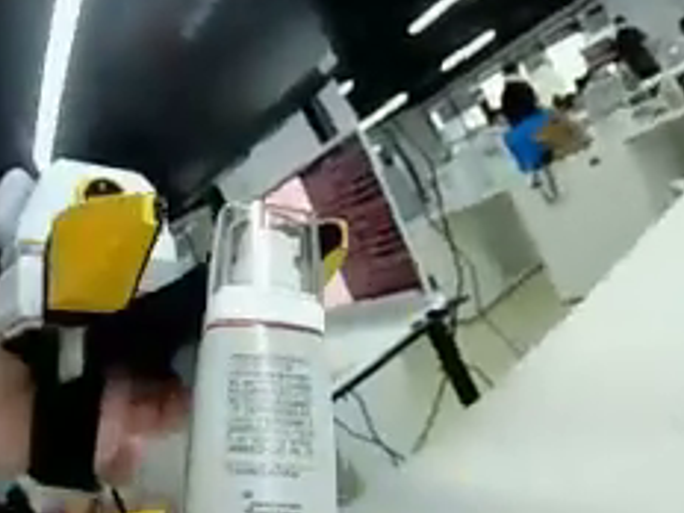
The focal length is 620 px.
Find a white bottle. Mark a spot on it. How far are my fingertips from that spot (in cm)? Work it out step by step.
Where the fingertips would meet: at (319, 497), depth: about 12.8 cm
White bottle: at (257, 493), depth: about 10.3 cm
Forward = object depth - fingertip depth = 10.3 - 12.8 = -2.5 cm
Right of the fingertips: about -1.3 cm
Down from the fingertips: about -1.1 cm
Total distance = sqrt(forward^2 + right^2 + down^2) = sqrt((-2.5)^2 + (-1.3)^2 + (-1.1)^2) = 3.0 cm
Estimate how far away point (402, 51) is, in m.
5.755
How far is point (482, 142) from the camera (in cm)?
337.7
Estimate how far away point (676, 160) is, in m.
2.223
